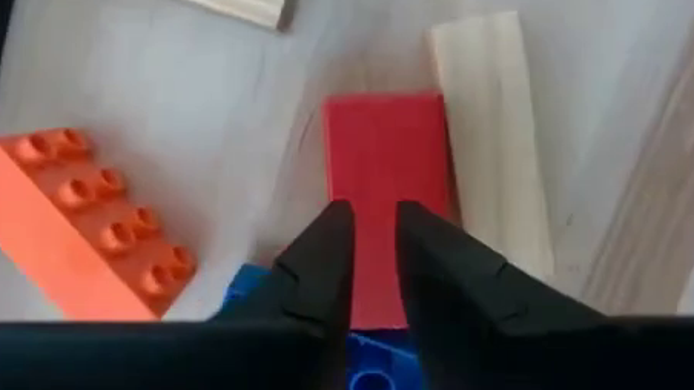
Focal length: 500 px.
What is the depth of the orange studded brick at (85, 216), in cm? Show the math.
Real size ≈ 3.6 cm
Endpoints: (25, 273), (123, 181)
Size in pixels = √((123 - 25)² + (273 - 181)²) = 134 px
Depth = focal length · real size / size in pixels = 500 · 3.6 / 134 = 13.4 cm
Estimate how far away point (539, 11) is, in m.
0.148
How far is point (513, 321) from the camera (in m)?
0.058
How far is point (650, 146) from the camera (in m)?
0.150
